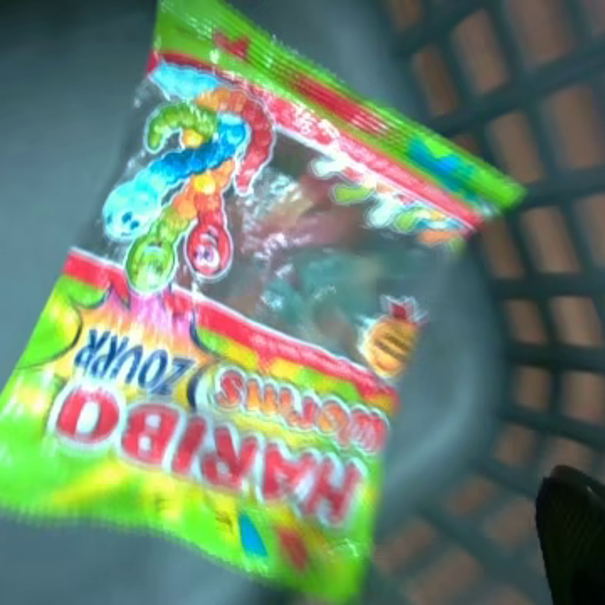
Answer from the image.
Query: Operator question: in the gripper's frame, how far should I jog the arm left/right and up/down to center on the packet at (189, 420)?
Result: left: 2.6 cm / down: 4.1 cm
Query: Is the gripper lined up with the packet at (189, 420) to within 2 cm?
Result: no
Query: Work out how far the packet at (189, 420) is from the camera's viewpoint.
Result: ~17.9 cm
